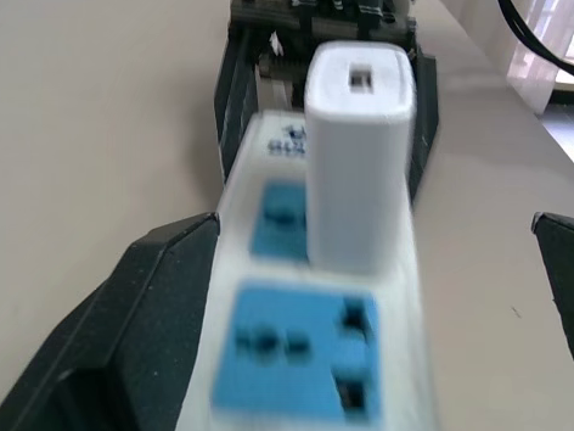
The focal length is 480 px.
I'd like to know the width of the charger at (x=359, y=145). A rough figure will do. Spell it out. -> Twenty-four millimetres
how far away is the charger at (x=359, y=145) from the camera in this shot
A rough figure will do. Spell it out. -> One hundred seven millimetres
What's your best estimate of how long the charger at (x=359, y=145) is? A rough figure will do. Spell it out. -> Sixty-one millimetres
